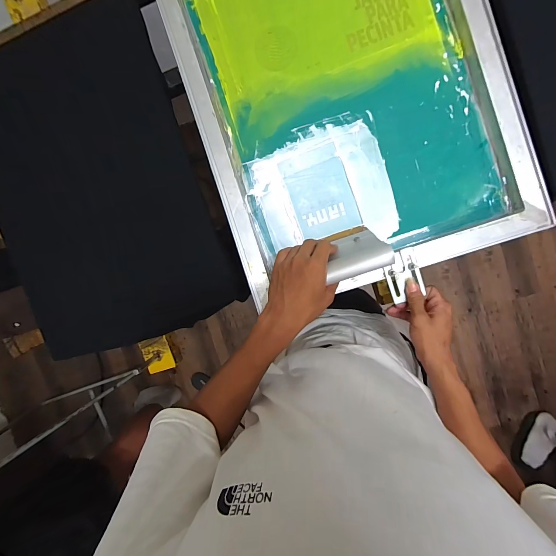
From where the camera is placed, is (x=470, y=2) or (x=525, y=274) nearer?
(x=470, y=2)

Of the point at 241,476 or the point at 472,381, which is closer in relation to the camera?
the point at 241,476

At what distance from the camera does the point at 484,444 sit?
36.9 cm

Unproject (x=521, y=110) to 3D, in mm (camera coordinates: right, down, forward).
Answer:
(358, -247, 422)

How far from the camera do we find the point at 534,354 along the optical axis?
4.362 ft

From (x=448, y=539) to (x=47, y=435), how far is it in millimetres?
1167

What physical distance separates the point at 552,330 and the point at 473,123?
1.368 m

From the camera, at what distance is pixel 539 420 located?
1.299 metres

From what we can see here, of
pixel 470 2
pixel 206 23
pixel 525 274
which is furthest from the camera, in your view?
pixel 525 274

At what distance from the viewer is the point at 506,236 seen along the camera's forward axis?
1.439 ft

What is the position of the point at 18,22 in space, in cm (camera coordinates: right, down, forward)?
(-48.9, -48.2, 54.1)

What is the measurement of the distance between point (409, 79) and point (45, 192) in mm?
733

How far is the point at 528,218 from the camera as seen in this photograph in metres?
0.428

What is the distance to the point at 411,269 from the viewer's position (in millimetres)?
448

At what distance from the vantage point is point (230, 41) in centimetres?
49.1

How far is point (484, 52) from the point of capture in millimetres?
423

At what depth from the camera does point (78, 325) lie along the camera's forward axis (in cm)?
62.7

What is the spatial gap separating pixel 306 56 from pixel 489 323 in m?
1.366

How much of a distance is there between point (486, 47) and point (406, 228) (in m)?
0.280

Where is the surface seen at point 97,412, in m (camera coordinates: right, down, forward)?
(-0.905, 0.675, 1.437)

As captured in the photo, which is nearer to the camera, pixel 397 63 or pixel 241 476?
pixel 241 476

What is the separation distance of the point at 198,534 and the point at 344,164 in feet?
1.597

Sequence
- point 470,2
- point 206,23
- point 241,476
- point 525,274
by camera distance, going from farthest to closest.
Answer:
1. point 525,274
2. point 206,23
3. point 470,2
4. point 241,476
